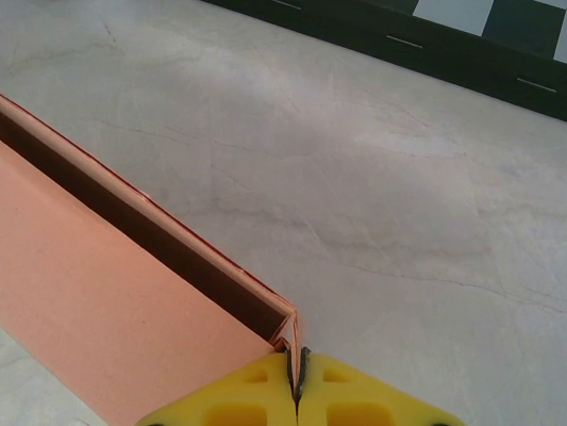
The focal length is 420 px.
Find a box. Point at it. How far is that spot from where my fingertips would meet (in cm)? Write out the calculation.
Where the fingertips would meet: pixel (297, 379), depth ≈ 9.3 cm
Box: pixel (136, 311), depth ≈ 10.9 cm
Forward = object depth − fingertip depth = 10.9 − 9.3 = 1.6 cm
Right of the fingertips ≈ -4.2 cm
Down from the fingertips ≈ -1.2 cm
Distance = √(forward² + right² + down²) = √(1.6² + (-4.2)² + (-1.2)²) = 4.7 cm
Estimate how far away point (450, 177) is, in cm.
24.2
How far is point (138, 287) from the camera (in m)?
0.110
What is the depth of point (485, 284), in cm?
21.8
